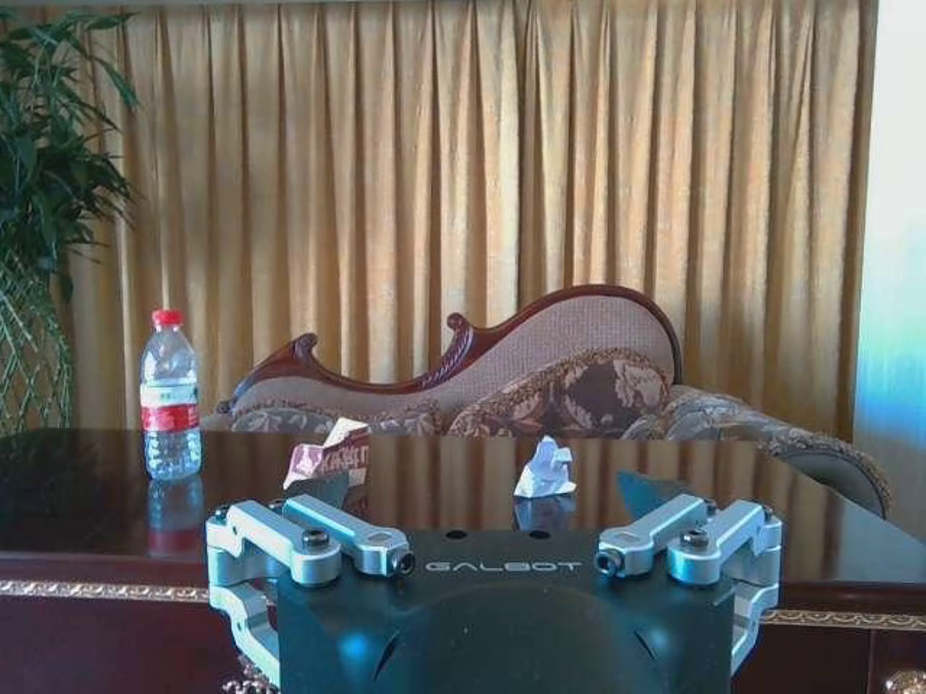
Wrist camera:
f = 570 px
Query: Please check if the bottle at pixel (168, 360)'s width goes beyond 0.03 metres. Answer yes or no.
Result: yes
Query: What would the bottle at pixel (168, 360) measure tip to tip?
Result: about 0.21 metres
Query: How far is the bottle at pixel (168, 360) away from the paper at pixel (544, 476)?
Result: about 0.47 metres
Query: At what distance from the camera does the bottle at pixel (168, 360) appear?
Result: about 0.68 metres
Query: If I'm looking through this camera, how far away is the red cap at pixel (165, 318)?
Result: about 0.68 metres
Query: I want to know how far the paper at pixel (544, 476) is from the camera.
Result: about 0.62 metres
